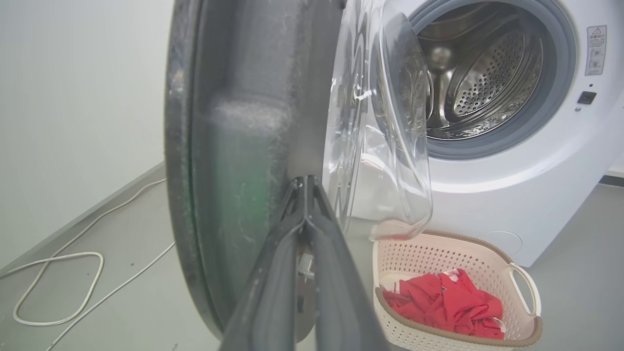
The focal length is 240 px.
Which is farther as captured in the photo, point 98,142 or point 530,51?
point 98,142

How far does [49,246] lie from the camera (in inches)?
30.06

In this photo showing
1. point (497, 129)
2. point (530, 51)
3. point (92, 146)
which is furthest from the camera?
point (92, 146)

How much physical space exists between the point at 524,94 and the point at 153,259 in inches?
40.77

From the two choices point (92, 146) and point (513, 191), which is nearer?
point (513, 191)

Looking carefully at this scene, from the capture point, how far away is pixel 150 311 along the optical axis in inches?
23.08

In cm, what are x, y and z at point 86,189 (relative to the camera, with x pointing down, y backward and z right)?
(6.6, -76.7, -74.0)

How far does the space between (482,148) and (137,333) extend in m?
0.899

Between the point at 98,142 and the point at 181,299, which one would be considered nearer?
the point at 181,299

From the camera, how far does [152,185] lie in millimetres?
1040

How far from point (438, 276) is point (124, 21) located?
122.6 centimetres

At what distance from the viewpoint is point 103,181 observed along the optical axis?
81.3 centimetres

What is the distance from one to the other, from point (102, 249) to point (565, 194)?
1.274 m

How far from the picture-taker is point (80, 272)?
68.5cm

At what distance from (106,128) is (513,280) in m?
1.213

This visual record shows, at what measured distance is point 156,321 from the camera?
1.851 ft

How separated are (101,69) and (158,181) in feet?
1.618

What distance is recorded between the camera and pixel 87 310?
0.588 m

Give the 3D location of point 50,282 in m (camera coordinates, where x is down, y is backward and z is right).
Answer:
(0.333, -0.658, -0.762)

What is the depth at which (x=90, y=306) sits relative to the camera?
0.597 m

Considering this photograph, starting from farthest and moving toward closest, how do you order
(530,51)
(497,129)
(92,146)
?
(92,146) > (497,129) > (530,51)

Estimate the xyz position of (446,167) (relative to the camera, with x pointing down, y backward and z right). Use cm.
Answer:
(-0.5, -56.7, 32.7)

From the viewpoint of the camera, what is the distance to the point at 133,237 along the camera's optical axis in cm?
79.6
